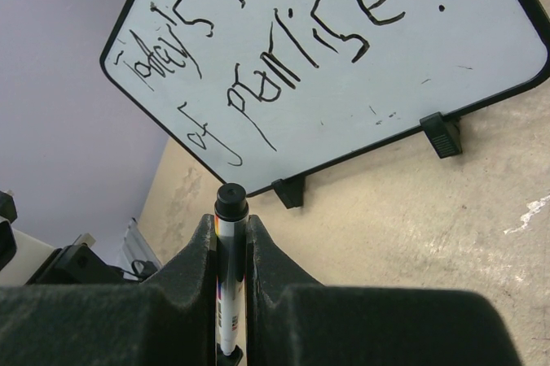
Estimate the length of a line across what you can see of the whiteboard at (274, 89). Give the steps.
True span ≈ 33.0 cm
Opposite edges: (121, 89), (525, 89)
Span in pixels = 525 - 121 = 404 px
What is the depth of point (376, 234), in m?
0.28
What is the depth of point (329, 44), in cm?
22.8
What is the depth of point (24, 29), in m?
0.65
